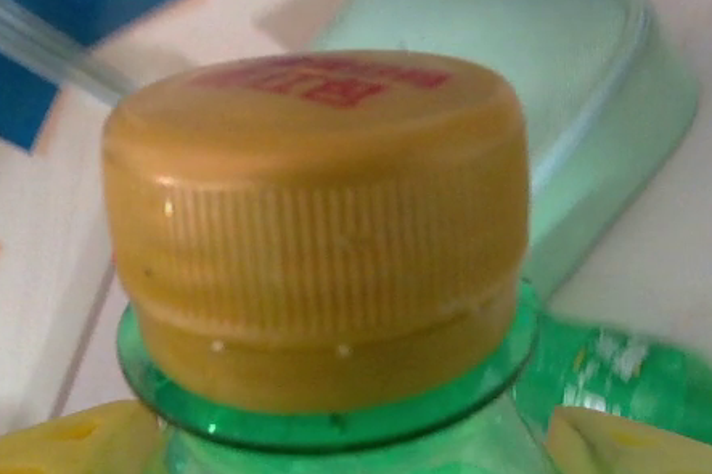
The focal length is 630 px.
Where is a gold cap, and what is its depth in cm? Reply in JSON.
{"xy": [319, 211], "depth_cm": 5.8}
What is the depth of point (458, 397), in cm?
6.7
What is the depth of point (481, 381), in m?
0.070
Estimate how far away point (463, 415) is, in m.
0.067
